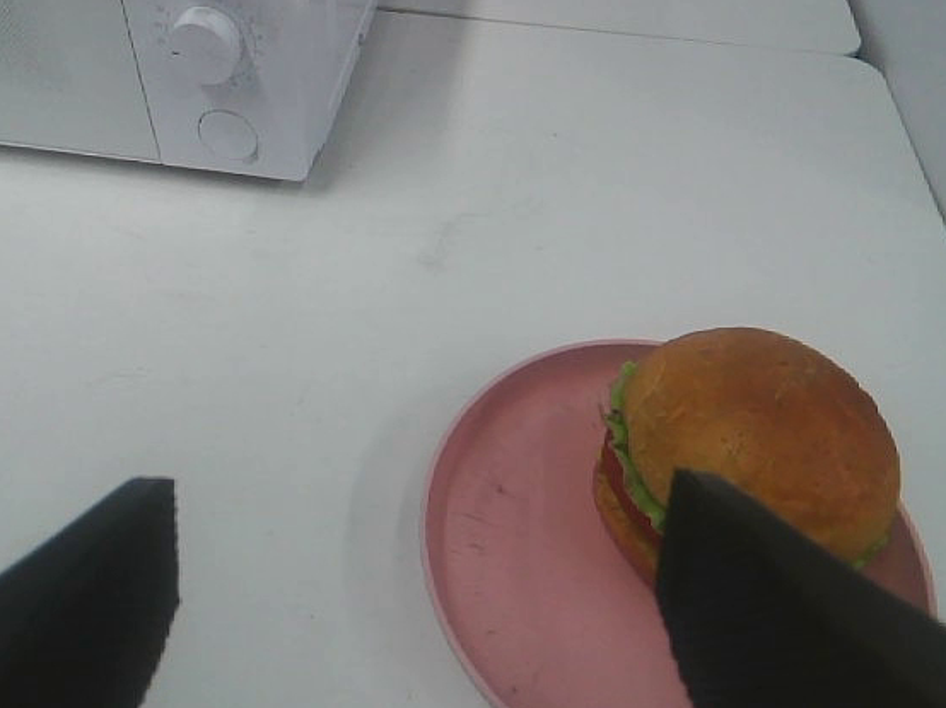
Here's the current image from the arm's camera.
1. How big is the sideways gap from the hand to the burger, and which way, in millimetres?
Close to 125 mm right.
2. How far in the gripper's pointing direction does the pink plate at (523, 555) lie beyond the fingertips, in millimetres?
Looks like 217 mm.
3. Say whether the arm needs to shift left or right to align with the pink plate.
Looks like right.
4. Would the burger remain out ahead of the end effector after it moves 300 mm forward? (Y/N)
N
